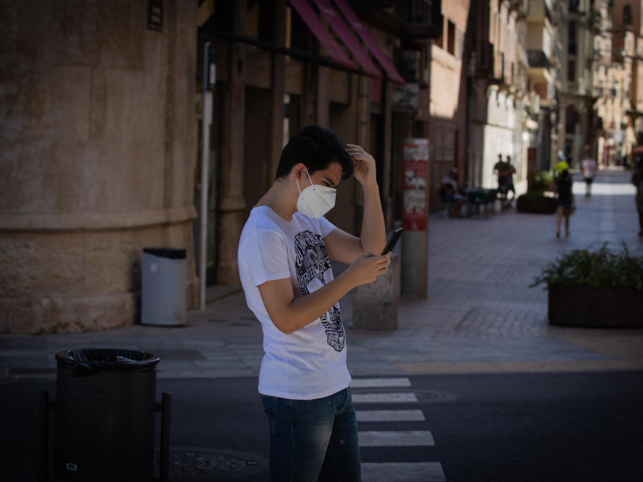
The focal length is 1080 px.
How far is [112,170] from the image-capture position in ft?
38.7

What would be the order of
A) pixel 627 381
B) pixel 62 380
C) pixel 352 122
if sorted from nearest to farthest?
pixel 62 380, pixel 627 381, pixel 352 122

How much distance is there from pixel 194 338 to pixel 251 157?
6.53 meters

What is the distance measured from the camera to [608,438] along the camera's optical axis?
7.48 metres

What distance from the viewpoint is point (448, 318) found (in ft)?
43.3

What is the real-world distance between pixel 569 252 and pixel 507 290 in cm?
572

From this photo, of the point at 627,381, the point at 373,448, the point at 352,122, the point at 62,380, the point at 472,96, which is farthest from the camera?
the point at 472,96

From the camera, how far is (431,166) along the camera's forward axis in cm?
3275

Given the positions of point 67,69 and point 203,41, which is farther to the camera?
point 203,41

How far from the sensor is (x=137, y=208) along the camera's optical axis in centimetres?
1218

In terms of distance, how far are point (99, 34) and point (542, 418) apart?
20.9 feet

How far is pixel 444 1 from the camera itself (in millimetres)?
33849

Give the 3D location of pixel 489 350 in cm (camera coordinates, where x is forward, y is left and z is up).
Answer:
(1104, -171, -112)

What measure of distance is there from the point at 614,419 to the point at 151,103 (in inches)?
259

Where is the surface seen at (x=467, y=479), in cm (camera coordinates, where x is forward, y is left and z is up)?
(650, -88, -144)

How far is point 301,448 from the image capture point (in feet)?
12.9

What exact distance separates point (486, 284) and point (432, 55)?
56.9ft

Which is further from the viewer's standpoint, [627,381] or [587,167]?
[587,167]

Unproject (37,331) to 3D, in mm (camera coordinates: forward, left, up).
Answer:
(11231, 2957, -939)

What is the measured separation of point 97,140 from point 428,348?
4.17 m

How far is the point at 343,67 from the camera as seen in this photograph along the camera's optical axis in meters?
16.7

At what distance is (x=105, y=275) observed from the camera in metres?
11.8

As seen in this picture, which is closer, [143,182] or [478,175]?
[143,182]
